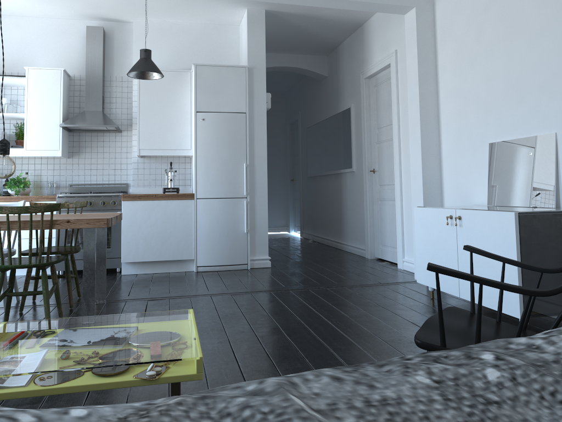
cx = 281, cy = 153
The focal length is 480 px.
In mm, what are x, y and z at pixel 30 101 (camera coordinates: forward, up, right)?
(5593, 600, -2899)

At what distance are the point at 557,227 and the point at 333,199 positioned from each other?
393cm

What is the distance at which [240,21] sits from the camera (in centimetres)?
631

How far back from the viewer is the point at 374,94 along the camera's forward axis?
20.6 ft

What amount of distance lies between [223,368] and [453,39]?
3472mm

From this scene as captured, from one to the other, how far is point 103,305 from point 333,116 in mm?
4765

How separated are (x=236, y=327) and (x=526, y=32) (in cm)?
292

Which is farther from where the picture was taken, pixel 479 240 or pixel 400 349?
pixel 479 240

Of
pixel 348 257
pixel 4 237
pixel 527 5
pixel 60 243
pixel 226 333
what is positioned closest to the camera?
pixel 226 333

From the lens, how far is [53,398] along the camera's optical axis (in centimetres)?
209

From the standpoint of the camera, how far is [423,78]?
15.3 feet

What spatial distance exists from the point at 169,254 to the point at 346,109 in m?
3.28

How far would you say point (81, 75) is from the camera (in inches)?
240

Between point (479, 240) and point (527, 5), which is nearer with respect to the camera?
point (479, 240)

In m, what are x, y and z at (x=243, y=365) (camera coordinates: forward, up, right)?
(2.45, -1.07, -0.19)

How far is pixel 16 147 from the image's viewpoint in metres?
5.54

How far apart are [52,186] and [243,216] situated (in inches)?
94.9

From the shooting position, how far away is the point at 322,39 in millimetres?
7099

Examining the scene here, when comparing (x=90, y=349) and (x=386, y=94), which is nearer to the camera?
(x=386, y=94)

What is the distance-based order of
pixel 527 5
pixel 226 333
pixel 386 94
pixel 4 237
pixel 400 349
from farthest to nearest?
pixel 386 94, pixel 4 237, pixel 527 5, pixel 226 333, pixel 400 349

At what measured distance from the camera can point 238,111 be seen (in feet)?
18.6

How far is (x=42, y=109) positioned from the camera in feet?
18.4

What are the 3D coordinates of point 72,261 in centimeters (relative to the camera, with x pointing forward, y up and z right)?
(406, -91, -176)
